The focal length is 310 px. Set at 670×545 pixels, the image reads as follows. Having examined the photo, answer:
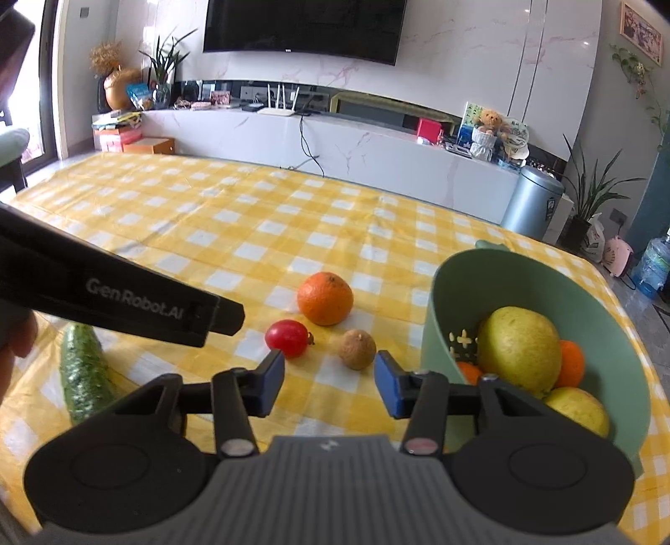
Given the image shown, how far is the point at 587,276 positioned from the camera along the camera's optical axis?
0.417 metres

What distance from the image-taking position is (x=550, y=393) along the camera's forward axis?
0.168 m

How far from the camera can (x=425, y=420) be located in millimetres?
68

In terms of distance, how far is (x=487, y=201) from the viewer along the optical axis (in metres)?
1.546

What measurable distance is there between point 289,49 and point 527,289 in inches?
73.06

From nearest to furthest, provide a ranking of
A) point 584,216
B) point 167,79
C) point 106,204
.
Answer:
point 106,204, point 584,216, point 167,79

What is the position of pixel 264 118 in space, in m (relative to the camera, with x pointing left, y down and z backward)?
(0.374, -0.926, -1.582)

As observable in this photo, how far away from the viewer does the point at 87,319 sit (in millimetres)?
67

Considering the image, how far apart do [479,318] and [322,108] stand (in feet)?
6.005

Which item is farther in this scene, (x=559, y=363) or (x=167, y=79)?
(x=167, y=79)

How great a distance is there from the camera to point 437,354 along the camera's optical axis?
6.07 inches

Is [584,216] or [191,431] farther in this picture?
[584,216]

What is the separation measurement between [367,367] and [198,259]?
0.654ft

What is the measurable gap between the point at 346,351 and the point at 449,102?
1819 mm

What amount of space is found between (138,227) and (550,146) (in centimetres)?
209.2

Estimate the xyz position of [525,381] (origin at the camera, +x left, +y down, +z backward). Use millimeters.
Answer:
(-121, 61, -161)

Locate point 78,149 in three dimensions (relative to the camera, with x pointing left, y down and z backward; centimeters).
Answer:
(219.3, -116.4, -188.6)

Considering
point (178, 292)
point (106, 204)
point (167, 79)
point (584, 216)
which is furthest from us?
point (167, 79)

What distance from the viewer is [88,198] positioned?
15.18 inches

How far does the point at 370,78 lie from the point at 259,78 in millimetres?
703

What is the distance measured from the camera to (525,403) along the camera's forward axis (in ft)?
0.226

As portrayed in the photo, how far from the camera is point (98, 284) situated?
6.8cm

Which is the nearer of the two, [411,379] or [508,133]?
[411,379]
